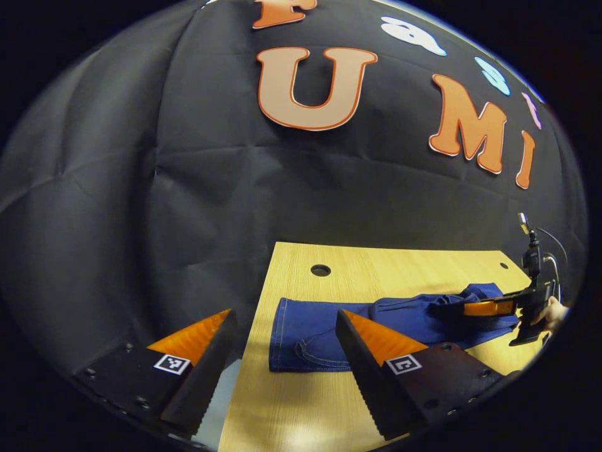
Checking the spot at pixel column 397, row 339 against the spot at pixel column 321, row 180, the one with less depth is the spot at pixel column 397, row 339.
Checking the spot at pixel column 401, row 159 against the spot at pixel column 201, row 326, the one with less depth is the spot at pixel column 201, row 326.
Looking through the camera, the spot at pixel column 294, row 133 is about 0.272 m away.
